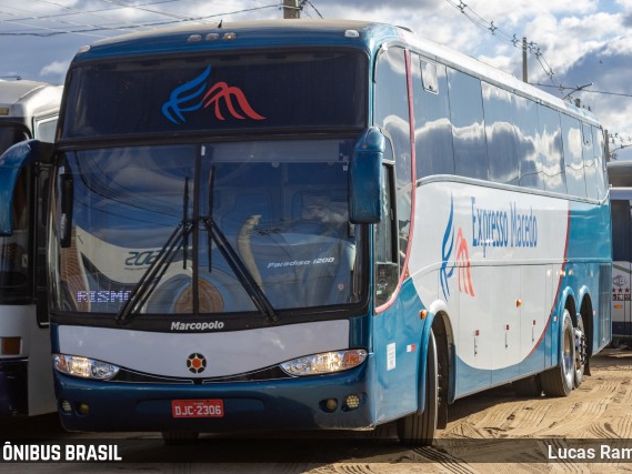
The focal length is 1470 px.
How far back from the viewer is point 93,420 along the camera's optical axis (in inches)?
448

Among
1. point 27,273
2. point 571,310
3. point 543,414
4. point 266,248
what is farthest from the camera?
point 571,310

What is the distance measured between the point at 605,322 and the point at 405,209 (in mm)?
10904

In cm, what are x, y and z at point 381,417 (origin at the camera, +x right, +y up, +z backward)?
(51, -140, -1130)

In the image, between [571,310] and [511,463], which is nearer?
[511,463]

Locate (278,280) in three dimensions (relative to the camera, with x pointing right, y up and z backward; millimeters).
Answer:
(-283, -324, -10967)

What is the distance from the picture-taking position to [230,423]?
11.1 m

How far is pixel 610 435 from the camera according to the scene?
1385cm

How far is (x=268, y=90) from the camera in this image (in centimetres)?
1138

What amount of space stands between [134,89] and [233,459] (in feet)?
10.6

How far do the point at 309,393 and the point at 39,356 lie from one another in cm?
331

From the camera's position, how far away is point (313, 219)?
1100 cm

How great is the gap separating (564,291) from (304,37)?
8.42 meters

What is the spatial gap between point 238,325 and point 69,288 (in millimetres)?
1498

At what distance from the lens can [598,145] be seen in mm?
22365

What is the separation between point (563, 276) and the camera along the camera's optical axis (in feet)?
61.8

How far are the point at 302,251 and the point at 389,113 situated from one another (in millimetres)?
1548

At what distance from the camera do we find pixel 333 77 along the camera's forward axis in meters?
11.3

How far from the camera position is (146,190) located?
1126cm

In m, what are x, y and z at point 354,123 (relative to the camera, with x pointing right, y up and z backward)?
(0.30, 0.86, -11.13)

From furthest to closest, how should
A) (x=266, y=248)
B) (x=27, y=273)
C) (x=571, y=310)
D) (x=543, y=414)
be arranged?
(x=571, y=310)
(x=543, y=414)
(x=27, y=273)
(x=266, y=248)

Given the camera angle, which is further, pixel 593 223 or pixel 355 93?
pixel 593 223

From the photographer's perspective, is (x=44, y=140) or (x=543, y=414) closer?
(x=44, y=140)
